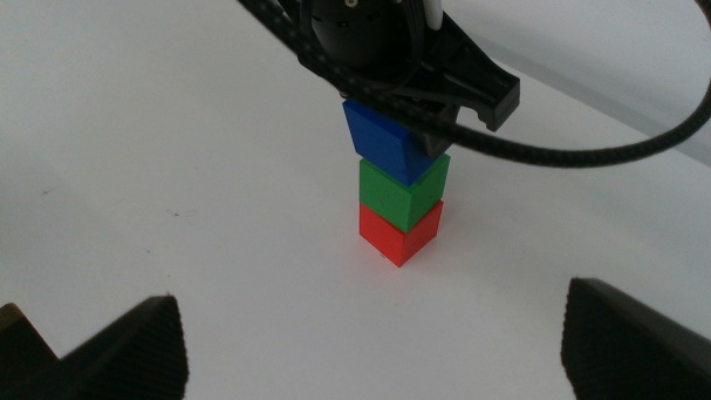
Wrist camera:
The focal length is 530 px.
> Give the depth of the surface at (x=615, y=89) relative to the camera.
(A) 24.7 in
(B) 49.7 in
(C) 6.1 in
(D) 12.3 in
A
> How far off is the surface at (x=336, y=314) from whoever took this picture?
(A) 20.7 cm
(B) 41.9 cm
B
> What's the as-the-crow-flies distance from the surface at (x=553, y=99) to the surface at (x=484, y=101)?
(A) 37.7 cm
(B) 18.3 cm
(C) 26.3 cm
A
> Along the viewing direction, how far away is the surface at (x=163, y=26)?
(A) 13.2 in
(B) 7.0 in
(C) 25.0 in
C
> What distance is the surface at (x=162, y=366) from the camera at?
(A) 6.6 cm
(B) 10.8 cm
B
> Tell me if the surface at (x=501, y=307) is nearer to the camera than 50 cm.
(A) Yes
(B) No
A
